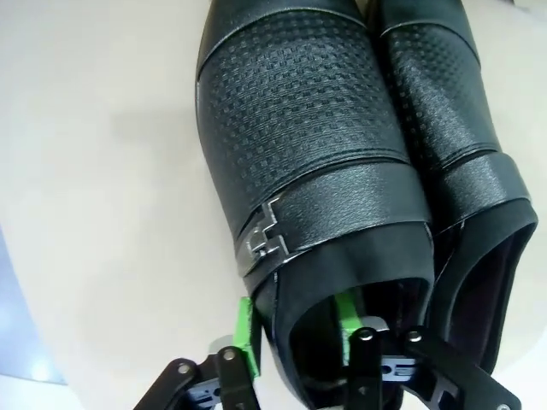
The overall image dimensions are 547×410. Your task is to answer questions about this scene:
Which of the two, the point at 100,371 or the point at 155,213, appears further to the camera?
the point at 100,371

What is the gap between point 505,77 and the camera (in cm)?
19.2

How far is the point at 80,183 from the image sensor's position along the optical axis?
0.160 metres

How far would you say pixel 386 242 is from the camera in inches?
3.69

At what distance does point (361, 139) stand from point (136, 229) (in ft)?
0.456

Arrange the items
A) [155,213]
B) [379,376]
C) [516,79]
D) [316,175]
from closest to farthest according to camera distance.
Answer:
[379,376], [316,175], [155,213], [516,79]

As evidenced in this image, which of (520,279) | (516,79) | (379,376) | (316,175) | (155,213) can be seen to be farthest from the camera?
(520,279)

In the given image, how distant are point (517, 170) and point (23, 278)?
0.307 metres

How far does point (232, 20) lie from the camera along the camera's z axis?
11.9 centimetres

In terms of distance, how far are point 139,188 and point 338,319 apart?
129 millimetres

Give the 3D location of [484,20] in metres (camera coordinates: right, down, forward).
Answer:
(0.169, -0.154, 0.175)

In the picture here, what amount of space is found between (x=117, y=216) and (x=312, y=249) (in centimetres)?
13.0

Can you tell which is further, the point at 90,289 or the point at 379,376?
the point at 90,289

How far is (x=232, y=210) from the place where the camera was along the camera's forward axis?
121 mm

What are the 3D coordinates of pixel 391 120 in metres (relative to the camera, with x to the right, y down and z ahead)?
(0.046, -0.036, 0.113)

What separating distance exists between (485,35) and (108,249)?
0.320m

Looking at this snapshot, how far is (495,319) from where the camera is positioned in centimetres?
12.8

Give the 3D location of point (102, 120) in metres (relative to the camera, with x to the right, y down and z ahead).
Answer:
(-0.098, -0.051, 0.153)

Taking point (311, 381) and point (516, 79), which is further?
point (516, 79)

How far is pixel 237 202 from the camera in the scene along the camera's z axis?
11.7 centimetres

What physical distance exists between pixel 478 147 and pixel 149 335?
228 millimetres

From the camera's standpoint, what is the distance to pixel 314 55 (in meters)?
0.111

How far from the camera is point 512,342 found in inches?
11.98
